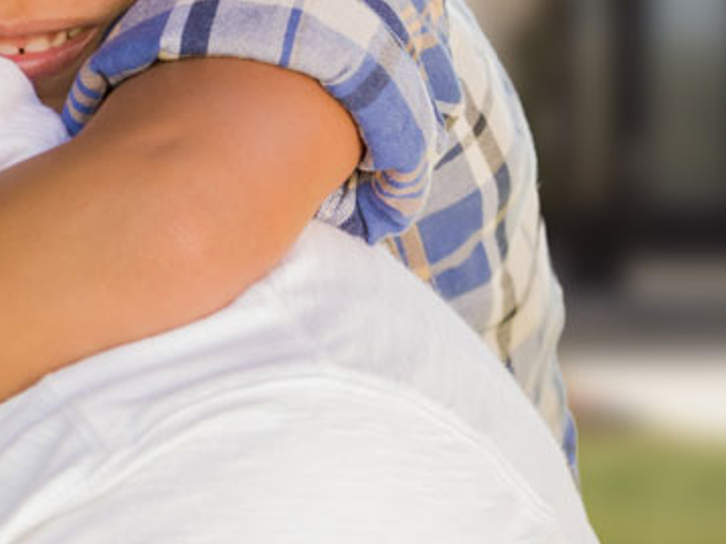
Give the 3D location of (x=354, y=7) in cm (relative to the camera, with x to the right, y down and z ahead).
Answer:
(-1, -18, 185)

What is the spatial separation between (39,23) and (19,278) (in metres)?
0.54

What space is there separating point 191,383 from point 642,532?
7682 mm

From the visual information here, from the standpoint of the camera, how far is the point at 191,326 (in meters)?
1.51

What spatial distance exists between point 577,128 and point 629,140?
355mm

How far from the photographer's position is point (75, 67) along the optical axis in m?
2.06

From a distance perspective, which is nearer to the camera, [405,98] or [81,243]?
[81,243]

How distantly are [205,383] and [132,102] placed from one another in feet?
1.15

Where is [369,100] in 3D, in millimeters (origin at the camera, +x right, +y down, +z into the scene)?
(4, -116, 1821)

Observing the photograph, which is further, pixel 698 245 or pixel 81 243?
pixel 698 245

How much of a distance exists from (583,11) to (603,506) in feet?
25.5

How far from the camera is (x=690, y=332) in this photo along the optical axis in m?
15.6

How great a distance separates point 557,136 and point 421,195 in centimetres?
1473

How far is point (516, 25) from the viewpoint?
53.6 ft

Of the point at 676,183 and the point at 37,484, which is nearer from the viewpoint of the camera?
the point at 37,484

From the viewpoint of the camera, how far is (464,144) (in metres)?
2.16

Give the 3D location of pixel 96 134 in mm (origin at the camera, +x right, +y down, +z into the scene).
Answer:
(-167, -86, 1679)

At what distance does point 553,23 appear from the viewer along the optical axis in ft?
53.4

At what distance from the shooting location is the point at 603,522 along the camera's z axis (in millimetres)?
9227

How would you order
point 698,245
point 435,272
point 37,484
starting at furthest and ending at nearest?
point 698,245, point 435,272, point 37,484

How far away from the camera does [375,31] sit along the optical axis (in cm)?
184

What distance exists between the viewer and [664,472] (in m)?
10.2

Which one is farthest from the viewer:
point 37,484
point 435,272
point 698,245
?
point 698,245
